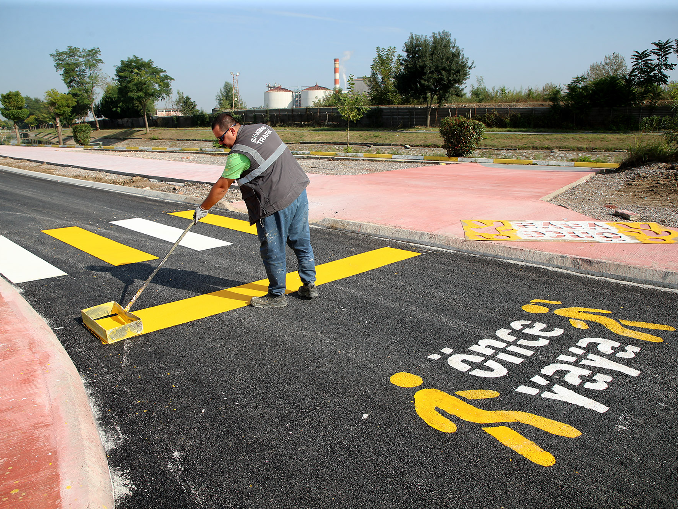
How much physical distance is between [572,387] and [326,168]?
15.3 metres

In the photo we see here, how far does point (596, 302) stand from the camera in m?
4.39

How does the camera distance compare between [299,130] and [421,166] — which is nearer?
[421,166]

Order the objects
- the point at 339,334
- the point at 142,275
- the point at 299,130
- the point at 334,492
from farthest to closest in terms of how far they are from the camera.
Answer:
the point at 299,130
the point at 142,275
the point at 339,334
the point at 334,492

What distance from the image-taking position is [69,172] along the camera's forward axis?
16.5 meters

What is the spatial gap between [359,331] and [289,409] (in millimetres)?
1200

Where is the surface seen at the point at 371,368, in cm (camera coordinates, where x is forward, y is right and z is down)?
(327, 23, 81)

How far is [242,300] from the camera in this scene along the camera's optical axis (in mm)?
4573

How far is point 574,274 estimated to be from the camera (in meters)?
5.26

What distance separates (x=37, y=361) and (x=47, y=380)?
34cm

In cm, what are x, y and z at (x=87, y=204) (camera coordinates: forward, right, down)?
(992, -554, -109)

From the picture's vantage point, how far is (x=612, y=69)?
51.7m

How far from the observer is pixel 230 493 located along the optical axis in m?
2.15

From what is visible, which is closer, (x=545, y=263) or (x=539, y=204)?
(x=545, y=263)

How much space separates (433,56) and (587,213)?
35.5m

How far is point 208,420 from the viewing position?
268 centimetres

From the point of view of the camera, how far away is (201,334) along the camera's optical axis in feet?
12.6

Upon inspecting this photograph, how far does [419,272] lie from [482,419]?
2754mm

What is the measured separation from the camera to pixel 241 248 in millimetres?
6451

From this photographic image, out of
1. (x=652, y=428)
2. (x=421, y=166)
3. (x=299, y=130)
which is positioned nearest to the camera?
(x=652, y=428)

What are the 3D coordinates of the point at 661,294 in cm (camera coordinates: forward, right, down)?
(462, 317, 40)

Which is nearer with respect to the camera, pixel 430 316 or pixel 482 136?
pixel 430 316

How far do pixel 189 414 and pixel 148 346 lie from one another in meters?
1.10
